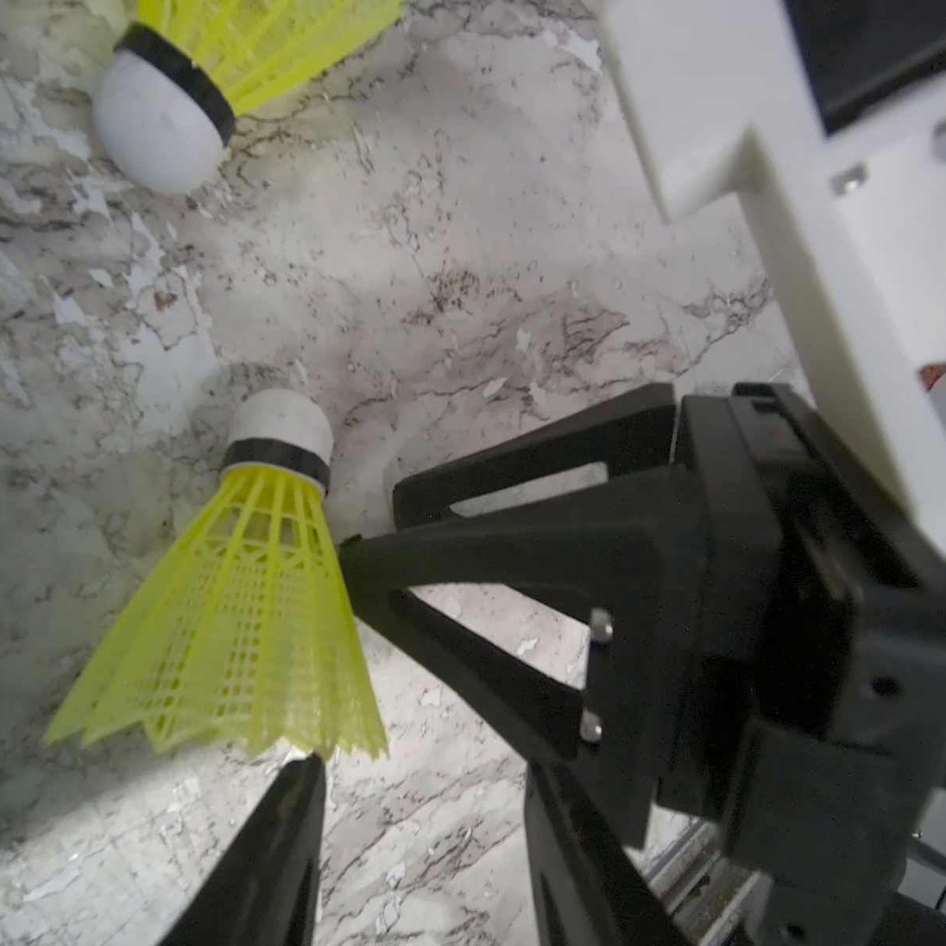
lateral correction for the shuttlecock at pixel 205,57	Left.
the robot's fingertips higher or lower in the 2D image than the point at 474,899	Higher.
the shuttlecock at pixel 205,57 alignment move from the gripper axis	Left: 4.6 cm, up: 11.3 cm.
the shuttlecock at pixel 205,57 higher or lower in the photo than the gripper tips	Higher.
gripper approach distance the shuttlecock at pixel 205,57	7.8 cm.
